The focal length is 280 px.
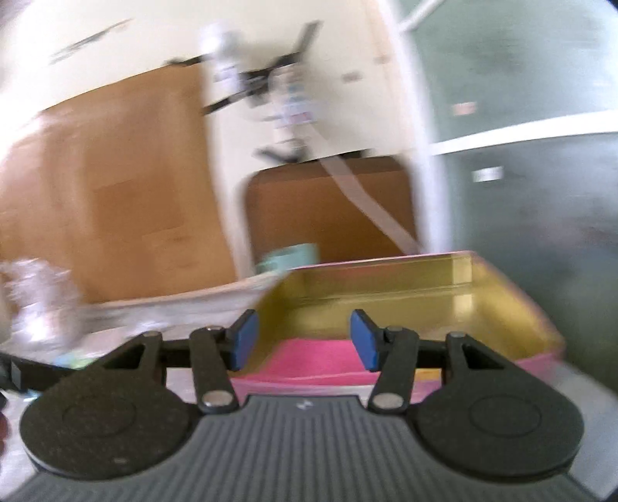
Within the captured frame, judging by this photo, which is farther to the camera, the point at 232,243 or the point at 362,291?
the point at 232,243

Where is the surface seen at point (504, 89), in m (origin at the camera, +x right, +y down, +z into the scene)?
(0.272, -0.213, 0.269)

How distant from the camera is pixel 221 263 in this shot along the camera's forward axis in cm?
58.0

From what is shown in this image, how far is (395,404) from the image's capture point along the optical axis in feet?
0.178

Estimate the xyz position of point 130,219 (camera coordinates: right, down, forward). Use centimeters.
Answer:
(-36.7, -6.0, 53.0)

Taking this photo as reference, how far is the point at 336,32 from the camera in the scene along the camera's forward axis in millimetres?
527

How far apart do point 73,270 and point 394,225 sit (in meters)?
0.761

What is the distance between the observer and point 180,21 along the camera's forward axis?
46.4 centimetres

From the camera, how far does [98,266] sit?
1.760 feet

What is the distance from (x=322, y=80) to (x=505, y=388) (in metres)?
0.634

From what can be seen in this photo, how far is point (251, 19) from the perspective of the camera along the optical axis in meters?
0.495

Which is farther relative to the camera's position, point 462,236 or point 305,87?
point 305,87

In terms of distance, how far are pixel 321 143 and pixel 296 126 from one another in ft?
0.256

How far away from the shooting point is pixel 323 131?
0.564 metres

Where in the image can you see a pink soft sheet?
(313,356)

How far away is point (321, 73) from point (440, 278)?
1.579 feet

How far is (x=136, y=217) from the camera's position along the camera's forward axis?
532 millimetres
